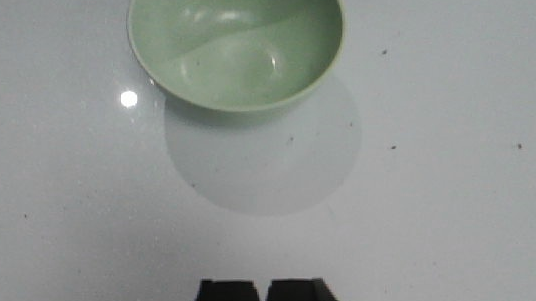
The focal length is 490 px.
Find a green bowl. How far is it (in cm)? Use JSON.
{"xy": [238, 34], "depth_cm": 37.6}
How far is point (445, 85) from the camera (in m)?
0.365
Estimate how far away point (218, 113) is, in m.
0.293
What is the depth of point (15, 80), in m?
0.346
